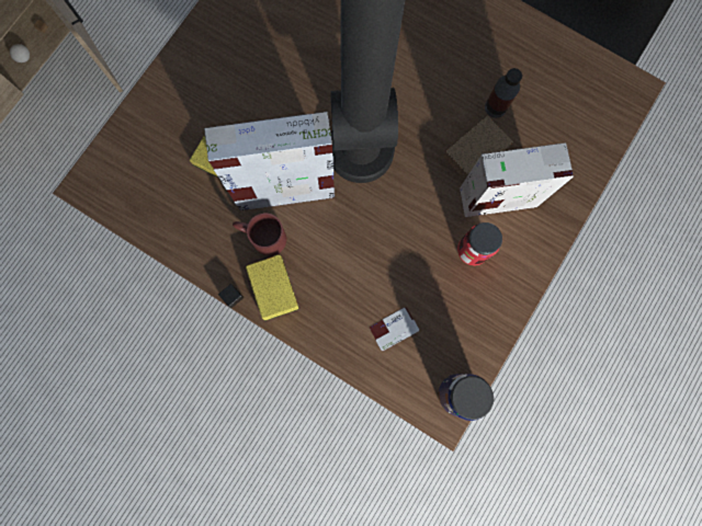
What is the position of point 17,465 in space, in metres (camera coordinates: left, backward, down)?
(1.137, -2.001, 0.689)

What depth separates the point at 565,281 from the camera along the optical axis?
7.033 feet

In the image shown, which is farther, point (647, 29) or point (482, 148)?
point (647, 29)

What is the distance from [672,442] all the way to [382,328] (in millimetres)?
1464

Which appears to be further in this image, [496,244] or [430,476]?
[430,476]

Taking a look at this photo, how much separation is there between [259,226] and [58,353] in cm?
128.3

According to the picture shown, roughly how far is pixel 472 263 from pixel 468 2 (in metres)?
0.591

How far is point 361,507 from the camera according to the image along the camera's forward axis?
78.49 inches

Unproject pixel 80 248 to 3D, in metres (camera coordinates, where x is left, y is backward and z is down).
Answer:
(0.983, -2.138, -0.054)

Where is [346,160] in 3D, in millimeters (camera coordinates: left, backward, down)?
(10, -1193, -208)

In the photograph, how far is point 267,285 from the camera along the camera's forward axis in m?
1.143

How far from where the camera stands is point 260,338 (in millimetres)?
2090

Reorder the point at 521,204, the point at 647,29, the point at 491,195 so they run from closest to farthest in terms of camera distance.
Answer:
1. the point at 491,195
2. the point at 521,204
3. the point at 647,29

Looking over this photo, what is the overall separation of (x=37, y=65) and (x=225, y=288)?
167.5cm

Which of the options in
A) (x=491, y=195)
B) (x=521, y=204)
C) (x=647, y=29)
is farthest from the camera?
(x=647, y=29)

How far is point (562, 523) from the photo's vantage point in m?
1.995

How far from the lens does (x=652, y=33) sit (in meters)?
1.819

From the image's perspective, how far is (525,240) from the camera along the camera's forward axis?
1205mm

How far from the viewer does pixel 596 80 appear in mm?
1270

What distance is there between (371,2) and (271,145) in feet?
1.007

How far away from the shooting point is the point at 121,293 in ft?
6.926

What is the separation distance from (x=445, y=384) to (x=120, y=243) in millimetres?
1491
